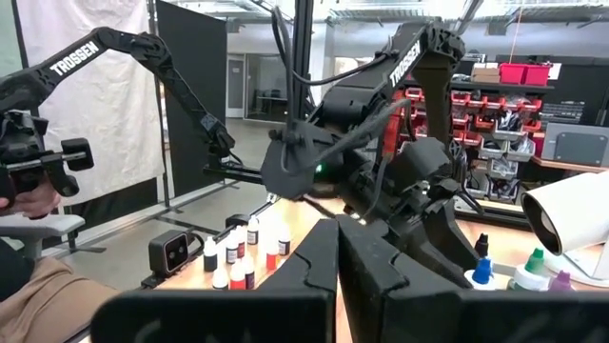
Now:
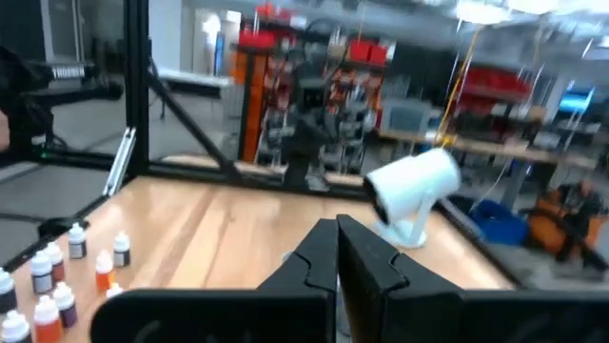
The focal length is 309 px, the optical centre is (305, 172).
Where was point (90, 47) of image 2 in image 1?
[253, 96]
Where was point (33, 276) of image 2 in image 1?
[227, 250]
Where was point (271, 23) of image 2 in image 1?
hidden
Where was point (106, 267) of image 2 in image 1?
[273, 251]
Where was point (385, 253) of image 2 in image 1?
on the gripper
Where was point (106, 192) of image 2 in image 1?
[269, 200]
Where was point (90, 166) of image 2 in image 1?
[258, 180]
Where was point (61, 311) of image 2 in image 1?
[246, 274]
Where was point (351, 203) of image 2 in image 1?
[506, 229]
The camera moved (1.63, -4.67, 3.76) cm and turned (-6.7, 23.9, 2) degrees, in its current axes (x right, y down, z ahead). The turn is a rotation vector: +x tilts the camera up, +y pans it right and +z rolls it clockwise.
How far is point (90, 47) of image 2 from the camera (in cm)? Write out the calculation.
Same point in image 1: (253, 96)
Lens distortion: small
Corrected for the turn = (253, 96) rotated by (6.7, -23.9, -2) degrees = (91, 42)
Parallax in y = 42 - 47 = -5 px, too small to triangulate
Estimated depth ≈ 391.5 cm
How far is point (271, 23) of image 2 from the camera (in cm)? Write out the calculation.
Same point in image 1: hidden, so can't triangulate
Estimated depth ≈ 321.9 cm
